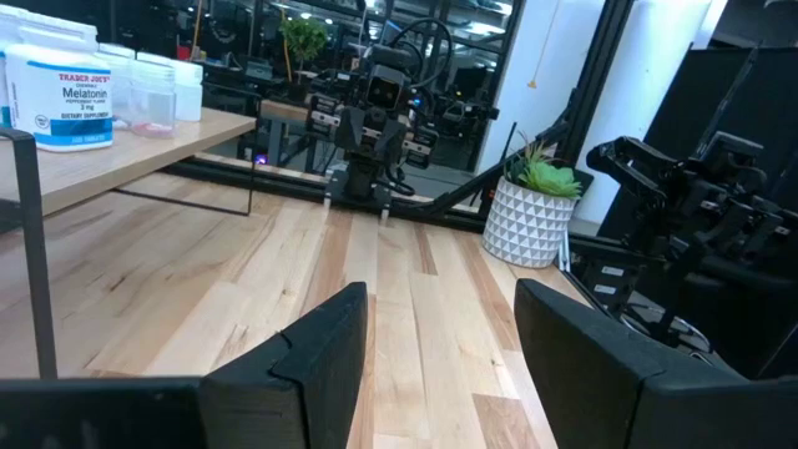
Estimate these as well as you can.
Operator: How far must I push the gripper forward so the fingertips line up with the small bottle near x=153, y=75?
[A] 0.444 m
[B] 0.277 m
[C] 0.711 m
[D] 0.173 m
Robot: B
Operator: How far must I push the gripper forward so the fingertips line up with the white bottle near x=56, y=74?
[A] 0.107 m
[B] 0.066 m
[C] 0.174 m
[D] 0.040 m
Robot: C
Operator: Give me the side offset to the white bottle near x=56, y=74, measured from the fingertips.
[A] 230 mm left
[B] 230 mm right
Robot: A
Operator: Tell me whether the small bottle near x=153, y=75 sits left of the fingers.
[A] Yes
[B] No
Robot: A
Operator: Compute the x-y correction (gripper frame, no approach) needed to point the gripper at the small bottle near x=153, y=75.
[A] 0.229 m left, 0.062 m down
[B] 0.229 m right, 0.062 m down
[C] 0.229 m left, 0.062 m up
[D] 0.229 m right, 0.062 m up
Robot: C
